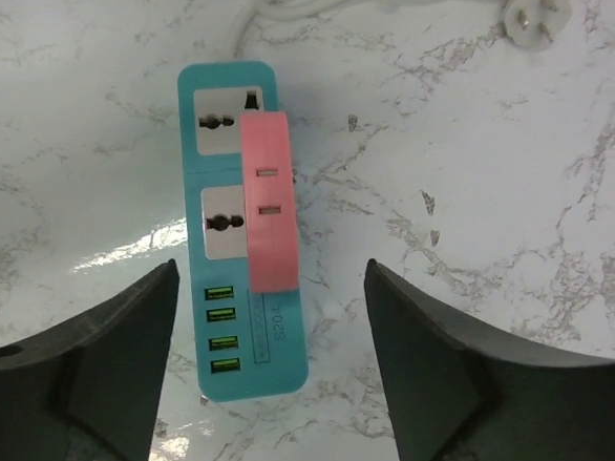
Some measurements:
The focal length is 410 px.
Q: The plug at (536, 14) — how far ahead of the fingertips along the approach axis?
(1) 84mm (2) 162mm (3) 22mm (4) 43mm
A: (2) 162mm
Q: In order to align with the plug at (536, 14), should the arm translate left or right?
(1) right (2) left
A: (1) right
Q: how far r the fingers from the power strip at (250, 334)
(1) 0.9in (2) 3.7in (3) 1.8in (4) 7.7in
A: (3) 1.8in
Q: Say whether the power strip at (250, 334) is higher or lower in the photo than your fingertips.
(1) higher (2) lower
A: (2) lower
